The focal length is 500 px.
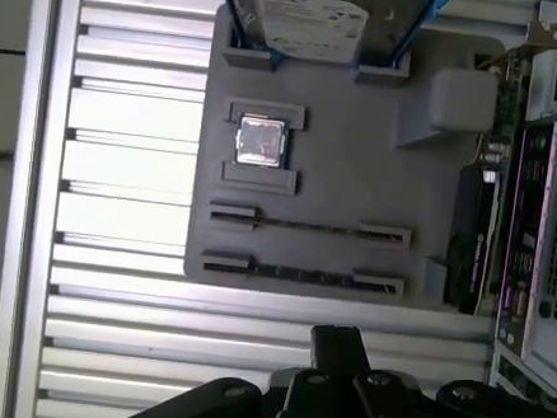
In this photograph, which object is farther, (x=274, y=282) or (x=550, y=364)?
(x=274, y=282)

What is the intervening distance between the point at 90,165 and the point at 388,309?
247 millimetres

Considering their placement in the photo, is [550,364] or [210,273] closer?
[550,364]

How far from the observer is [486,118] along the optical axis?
0.227 meters

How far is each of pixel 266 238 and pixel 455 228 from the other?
133 mm

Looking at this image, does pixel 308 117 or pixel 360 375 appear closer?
pixel 360 375

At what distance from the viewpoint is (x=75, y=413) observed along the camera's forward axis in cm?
39.0

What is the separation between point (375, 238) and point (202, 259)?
0.397 feet

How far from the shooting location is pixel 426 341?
0.378 metres

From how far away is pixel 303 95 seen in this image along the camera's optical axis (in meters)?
0.363

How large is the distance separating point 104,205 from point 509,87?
29.0cm

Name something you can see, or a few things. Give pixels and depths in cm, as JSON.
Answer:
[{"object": "grey fixture", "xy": [326, 175], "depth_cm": 36.6}]

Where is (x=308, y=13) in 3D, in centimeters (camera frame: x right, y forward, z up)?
(1.6, 26.7, 10.6)

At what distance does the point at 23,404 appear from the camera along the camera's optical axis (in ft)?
1.271

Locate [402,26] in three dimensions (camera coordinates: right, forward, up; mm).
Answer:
(67, 266, 100)

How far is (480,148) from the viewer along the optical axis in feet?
1.042

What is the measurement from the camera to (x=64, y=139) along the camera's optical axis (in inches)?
14.90

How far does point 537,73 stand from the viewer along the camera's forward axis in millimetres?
355
